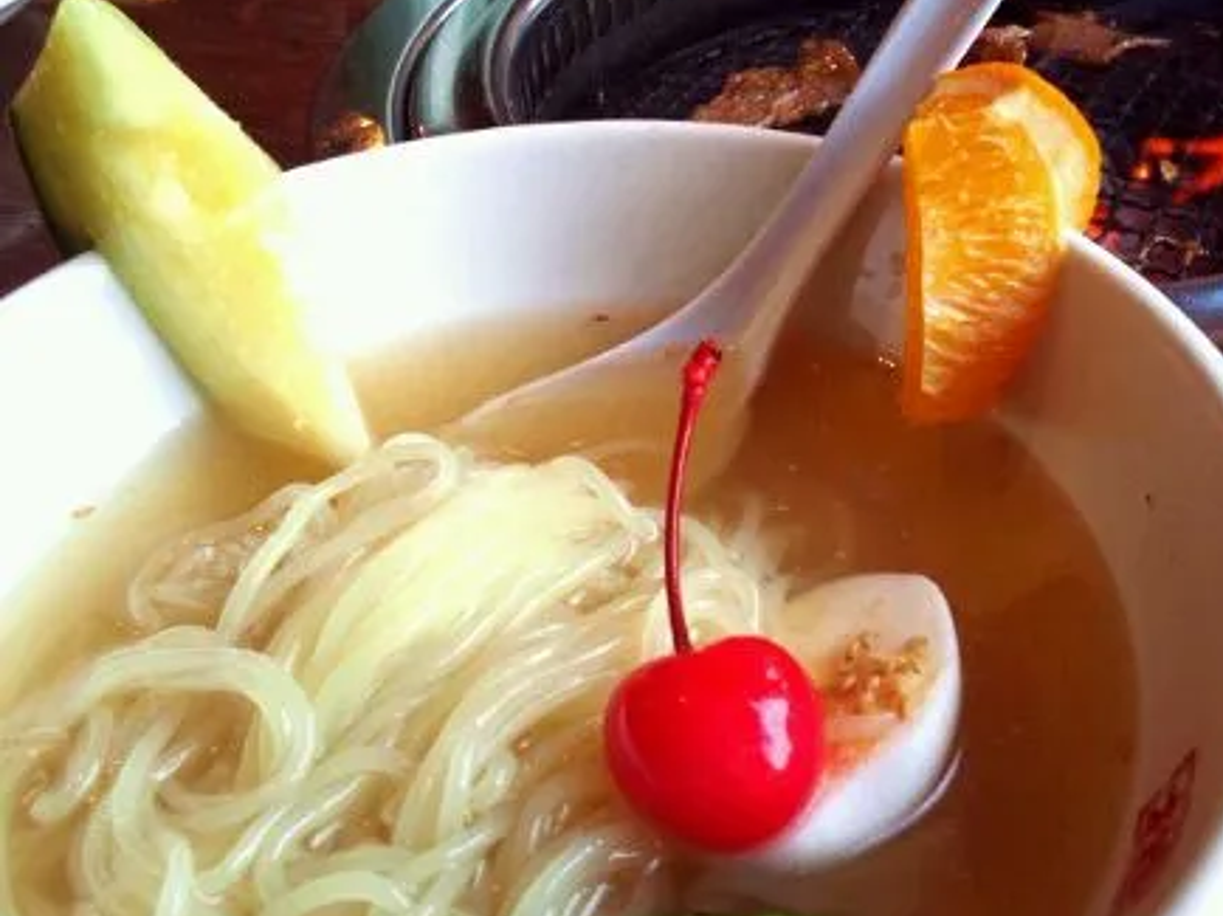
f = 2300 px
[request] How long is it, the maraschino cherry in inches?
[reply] Somewhere around 2.4 in.
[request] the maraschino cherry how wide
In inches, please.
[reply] Looks like 1.0 in.
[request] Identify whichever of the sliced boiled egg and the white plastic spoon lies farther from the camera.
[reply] The more distant is the white plastic spoon.
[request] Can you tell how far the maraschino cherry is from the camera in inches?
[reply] Estimated at 10.7 in.
